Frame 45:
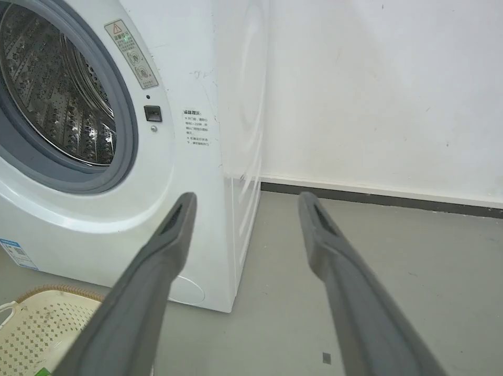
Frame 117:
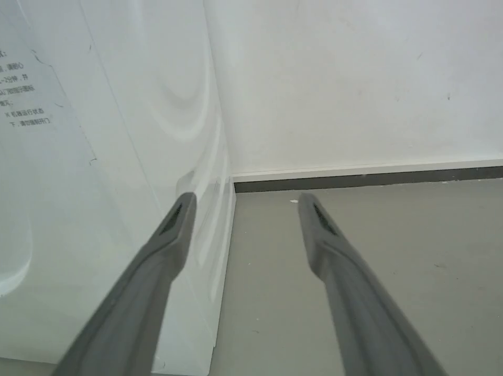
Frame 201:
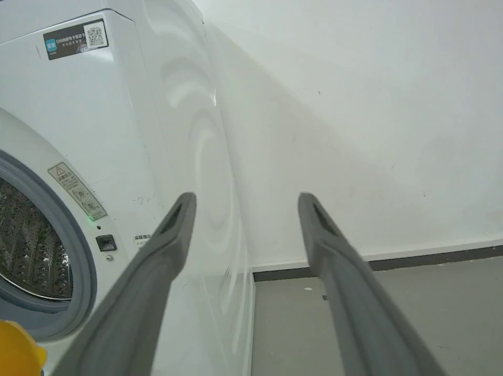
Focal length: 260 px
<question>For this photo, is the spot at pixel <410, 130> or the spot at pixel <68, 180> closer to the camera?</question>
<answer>The spot at pixel <68, 180>.</answer>
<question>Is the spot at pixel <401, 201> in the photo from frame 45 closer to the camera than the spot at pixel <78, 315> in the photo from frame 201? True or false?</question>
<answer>False.</answer>
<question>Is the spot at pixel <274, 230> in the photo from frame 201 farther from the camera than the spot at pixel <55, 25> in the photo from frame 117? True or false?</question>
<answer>True.</answer>
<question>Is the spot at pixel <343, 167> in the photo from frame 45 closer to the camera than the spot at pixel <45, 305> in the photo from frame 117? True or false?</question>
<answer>False.</answer>
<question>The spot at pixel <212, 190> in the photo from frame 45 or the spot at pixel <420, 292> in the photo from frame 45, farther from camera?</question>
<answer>The spot at pixel <420, 292> in the photo from frame 45.</answer>
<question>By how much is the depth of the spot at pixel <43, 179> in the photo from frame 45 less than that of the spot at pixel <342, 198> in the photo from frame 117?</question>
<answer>29.6 cm.</answer>
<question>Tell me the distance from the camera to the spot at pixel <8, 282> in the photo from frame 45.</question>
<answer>66.8 cm.</answer>
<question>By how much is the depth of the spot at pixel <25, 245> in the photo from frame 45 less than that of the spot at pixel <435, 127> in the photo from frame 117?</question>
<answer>9.1 cm.</answer>
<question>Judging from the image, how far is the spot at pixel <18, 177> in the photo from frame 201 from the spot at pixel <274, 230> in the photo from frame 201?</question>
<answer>68.6 cm.</answer>
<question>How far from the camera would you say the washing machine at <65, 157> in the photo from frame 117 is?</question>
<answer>17.1 cm.</answer>
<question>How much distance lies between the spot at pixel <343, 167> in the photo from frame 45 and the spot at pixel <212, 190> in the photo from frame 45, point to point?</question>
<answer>64.0 cm.</answer>
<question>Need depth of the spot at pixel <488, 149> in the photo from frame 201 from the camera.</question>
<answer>74.9 cm.</answer>
